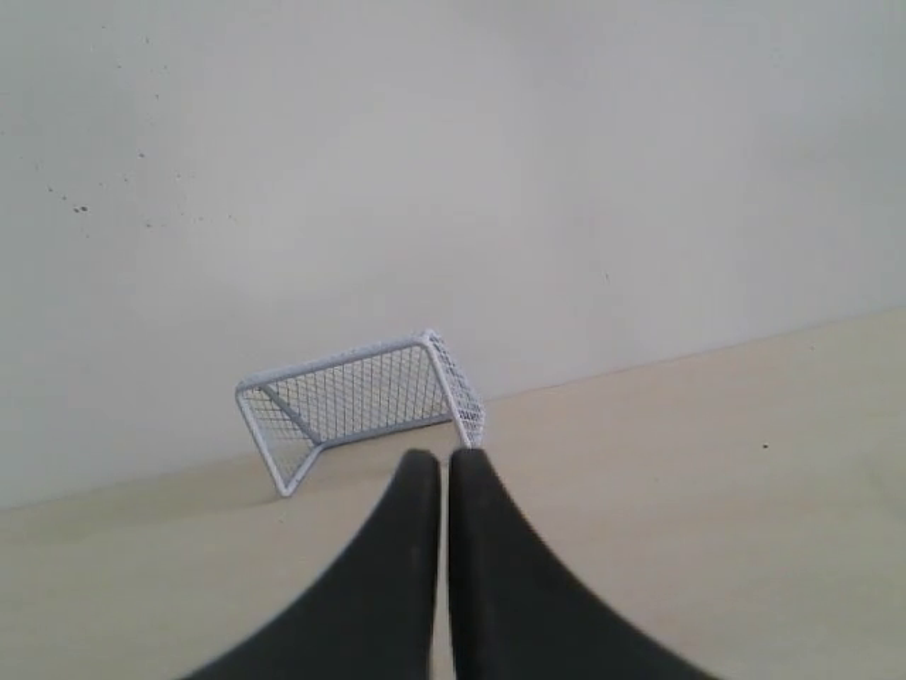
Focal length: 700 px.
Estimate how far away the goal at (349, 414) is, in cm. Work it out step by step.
Physical size ≈ 21.3 cm
Endpoints: (253, 439), (467, 384)
Size in pixels = sqrt((467 - 253)^2 + (439 - 384)^2) = 221 px
Distance = focal length * physical size / size in pixels = 700 * 21.3 / 221 = 67.5 cm
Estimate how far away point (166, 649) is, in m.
0.533
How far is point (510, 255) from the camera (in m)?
0.675
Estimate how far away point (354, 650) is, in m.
0.062
